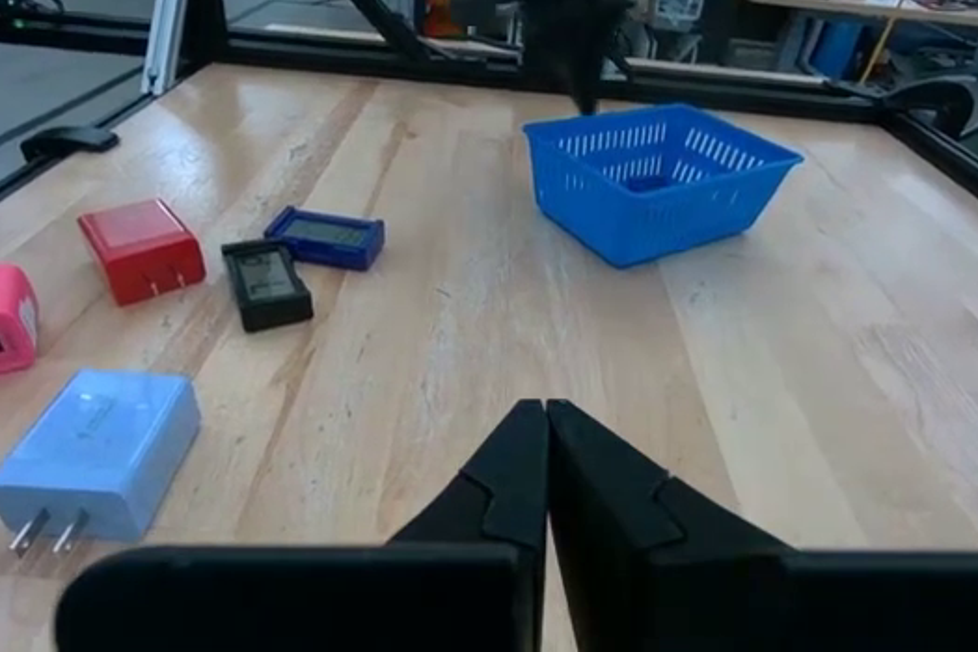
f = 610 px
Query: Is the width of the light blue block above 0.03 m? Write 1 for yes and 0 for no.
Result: 1
